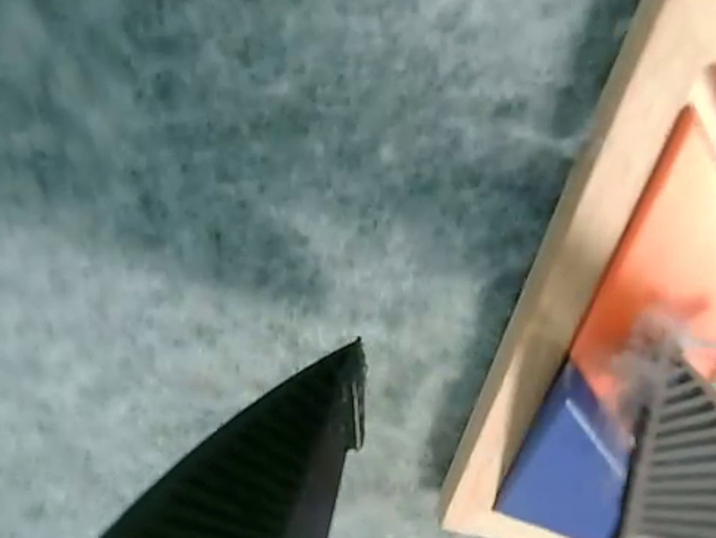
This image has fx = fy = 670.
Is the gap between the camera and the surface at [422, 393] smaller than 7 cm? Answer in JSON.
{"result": false}
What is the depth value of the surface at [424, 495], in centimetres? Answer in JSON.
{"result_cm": 16.4}
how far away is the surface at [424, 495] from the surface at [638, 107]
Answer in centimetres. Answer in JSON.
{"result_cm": 10.5}
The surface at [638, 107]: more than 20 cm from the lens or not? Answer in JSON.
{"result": false}
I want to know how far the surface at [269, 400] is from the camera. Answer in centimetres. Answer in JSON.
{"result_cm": 11.3}
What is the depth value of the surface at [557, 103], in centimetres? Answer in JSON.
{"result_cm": 11.1}
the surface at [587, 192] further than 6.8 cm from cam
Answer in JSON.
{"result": true}
